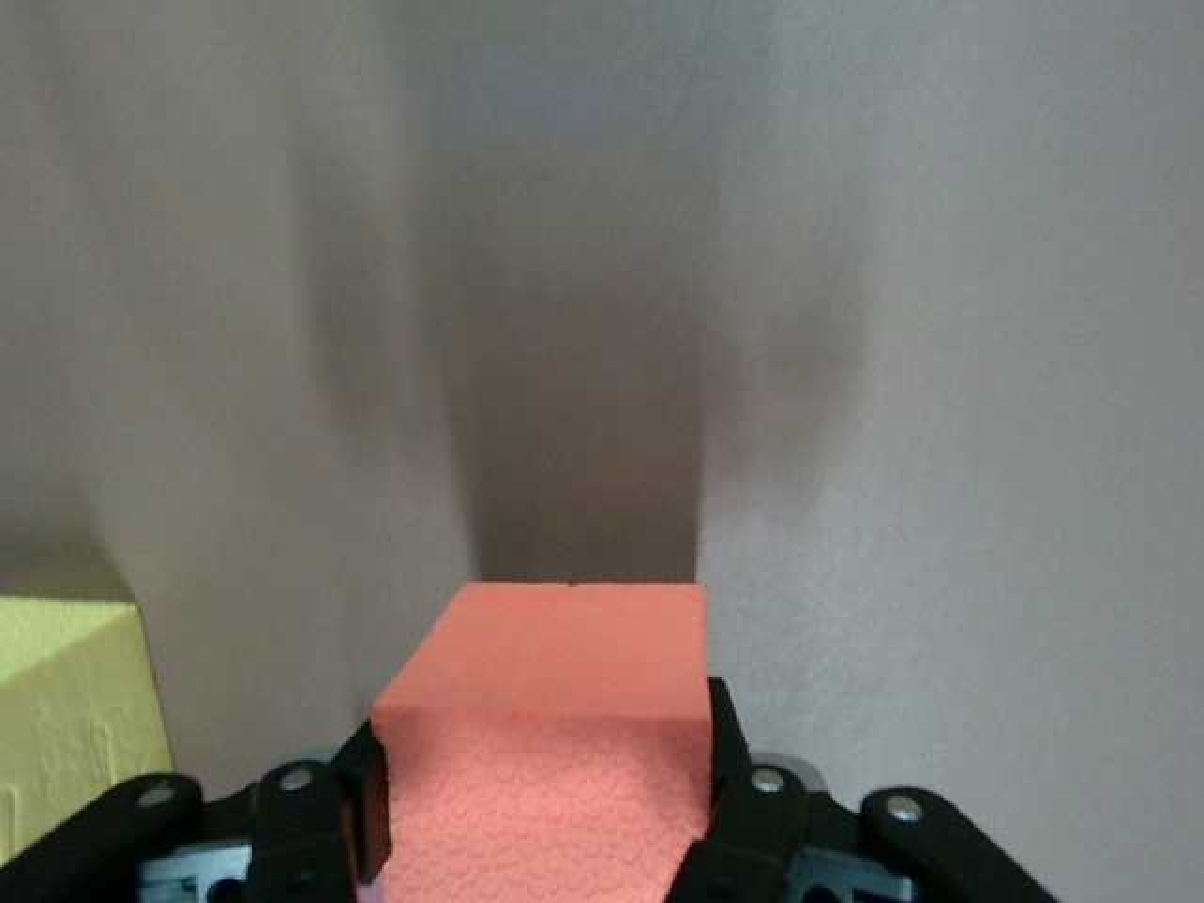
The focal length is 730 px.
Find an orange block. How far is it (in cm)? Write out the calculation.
Location: (540, 728)
Endpoints: (382, 743), (710, 743)
Size in pixels = 710 - 382 = 328 px
Physical size ~ 5.7 cm
Depth = focal length * physical size / size in pixels = 730 * 5.7 / 328 = 12.7 cm
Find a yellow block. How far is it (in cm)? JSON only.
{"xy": [81, 719], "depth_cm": 21.8}
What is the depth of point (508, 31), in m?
0.175
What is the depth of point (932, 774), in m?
0.209
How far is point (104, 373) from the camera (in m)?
0.216
